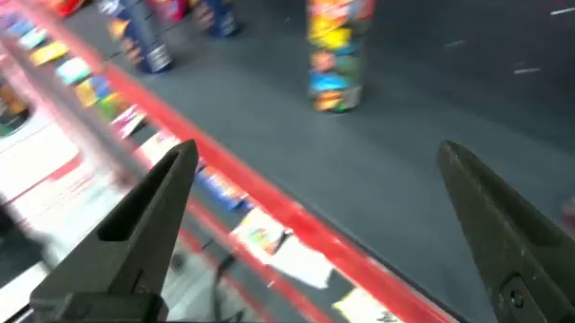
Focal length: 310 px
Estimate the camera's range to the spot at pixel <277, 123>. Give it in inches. 17.6 in
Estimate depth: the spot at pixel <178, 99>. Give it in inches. 19.2 in
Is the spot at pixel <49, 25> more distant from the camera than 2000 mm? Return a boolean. false
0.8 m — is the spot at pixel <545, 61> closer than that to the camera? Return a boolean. true
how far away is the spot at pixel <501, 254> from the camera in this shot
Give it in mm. 82 mm
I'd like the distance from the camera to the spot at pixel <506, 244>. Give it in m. 0.080 m
